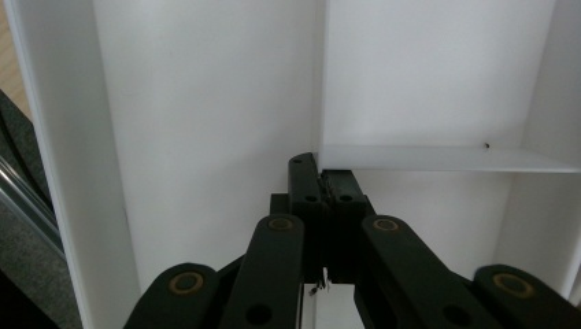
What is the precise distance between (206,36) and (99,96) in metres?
0.067

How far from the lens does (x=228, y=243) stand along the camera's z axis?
0.188 metres

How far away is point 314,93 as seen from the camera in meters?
0.154

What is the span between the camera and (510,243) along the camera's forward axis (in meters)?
0.174

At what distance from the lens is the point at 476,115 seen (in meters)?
0.164

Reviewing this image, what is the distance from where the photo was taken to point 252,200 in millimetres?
180

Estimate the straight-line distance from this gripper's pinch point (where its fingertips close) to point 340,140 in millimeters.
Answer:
62

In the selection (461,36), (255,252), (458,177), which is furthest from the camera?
(458,177)

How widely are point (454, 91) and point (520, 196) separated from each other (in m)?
0.072

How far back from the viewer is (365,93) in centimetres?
16.2

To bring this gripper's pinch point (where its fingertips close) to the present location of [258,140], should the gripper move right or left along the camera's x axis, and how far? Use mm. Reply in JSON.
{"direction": "left", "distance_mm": 28}

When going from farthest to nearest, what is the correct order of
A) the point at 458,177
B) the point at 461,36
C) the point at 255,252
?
the point at 458,177 → the point at 461,36 → the point at 255,252

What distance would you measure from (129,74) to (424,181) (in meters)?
0.177

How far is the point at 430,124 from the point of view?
0.165 metres

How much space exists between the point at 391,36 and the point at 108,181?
0.173 metres

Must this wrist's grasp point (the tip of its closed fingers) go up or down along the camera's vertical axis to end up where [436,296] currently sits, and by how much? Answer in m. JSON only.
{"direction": "down", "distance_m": 0.017}

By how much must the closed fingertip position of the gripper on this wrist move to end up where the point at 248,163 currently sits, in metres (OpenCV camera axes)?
(-0.034, -0.007, 0.062)

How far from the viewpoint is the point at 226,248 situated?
0.189m

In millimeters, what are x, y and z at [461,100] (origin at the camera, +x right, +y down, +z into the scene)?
(95, -35, 162)

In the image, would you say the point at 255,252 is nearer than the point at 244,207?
Yes

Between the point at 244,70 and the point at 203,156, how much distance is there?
0.180 feet

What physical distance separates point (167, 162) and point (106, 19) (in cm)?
8.1

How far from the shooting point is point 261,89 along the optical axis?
0.164m

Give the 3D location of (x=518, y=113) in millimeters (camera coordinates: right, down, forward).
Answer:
(128, -28, 164)

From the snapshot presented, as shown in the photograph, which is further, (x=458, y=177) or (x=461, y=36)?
(x=458, y=177)

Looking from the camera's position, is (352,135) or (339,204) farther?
(352,135)

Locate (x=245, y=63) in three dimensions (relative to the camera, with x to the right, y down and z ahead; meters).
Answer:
(-0.023, -0.054, 0.161)
